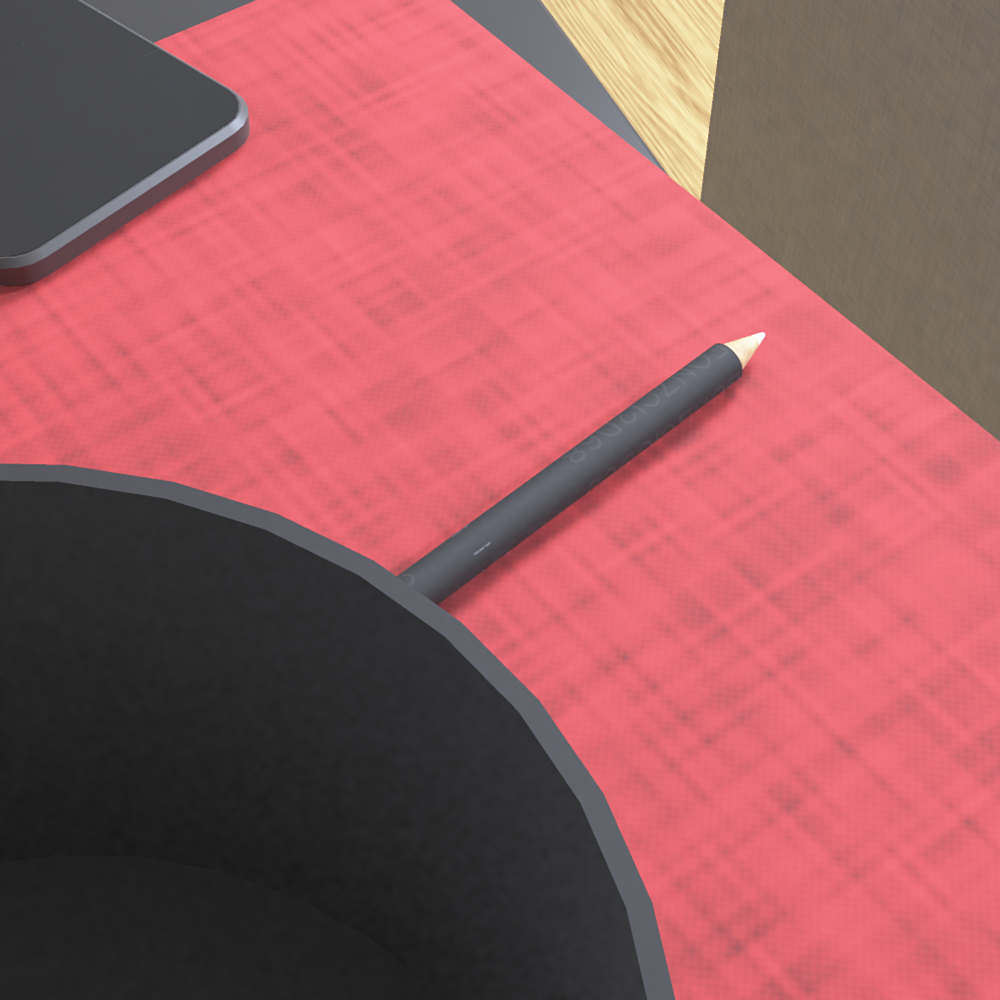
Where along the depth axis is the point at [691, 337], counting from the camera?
16 in
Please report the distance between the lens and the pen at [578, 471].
15 in
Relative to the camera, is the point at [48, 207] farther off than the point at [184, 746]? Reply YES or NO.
YES
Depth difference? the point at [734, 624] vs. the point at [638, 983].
6 in
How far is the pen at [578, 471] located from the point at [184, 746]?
4 in
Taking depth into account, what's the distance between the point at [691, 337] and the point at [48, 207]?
6 in
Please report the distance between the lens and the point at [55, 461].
15 in
